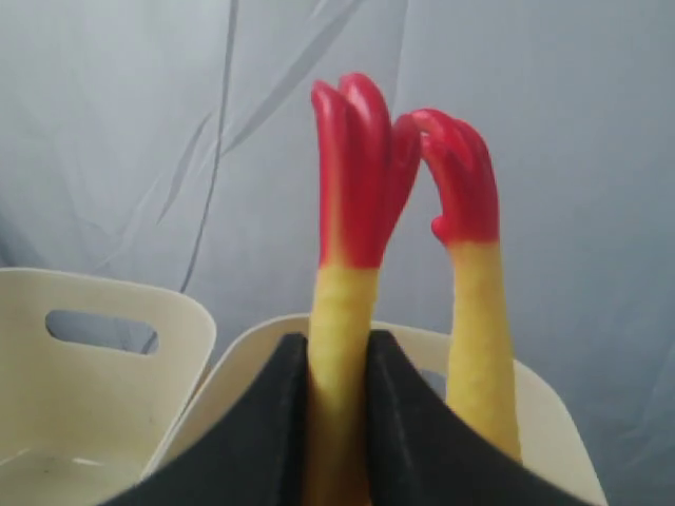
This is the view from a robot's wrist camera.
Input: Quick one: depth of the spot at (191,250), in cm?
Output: Maybe 49.8cm.
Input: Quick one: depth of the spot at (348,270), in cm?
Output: Maybe 10.2cm.
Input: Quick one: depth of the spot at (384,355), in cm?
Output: Maybe 10.1cm.
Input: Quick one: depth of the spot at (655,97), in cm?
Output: Maybe 34.8cm.
